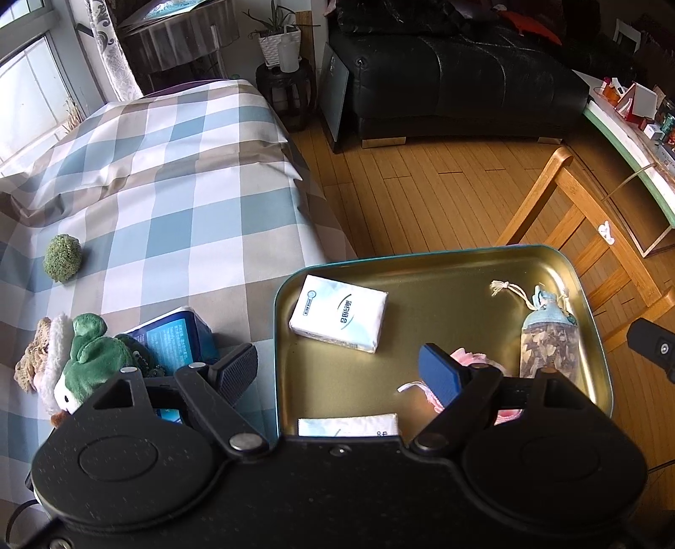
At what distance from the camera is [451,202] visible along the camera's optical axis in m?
0.86

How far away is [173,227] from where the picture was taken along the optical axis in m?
0.33

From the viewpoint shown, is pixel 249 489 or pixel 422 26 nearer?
pixel 249 489

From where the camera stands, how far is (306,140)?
100.5 cm

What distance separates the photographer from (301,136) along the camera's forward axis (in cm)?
102.0

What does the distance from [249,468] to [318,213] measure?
463mm

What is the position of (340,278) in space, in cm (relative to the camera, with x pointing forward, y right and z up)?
(28.0, -0.1, -0.2)

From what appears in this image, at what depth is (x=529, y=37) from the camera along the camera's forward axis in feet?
3.55

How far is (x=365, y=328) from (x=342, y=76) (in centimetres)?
80.0

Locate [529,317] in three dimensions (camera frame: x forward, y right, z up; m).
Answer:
(0.242, 0.166, -0.037)

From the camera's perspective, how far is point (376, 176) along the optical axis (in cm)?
90.7

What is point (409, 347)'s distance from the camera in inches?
10.13

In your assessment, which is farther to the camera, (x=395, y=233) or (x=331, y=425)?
(x=395, y=233)

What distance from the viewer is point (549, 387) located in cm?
7.4

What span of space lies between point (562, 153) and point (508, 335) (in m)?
0.22

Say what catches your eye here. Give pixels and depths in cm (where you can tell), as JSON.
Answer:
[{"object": "green ball", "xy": [62, 257]}, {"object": "checked cloth", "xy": [176, 202], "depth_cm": 34.9}, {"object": "tissue pack", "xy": [339, 313], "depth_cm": 24.8}, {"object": "green plush toy", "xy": [85, 359], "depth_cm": 14.2}]

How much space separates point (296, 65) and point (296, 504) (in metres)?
1.03

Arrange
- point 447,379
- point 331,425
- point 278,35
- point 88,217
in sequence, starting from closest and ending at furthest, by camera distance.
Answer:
point 447,379
point 331,425
point 88,217
point 278,35
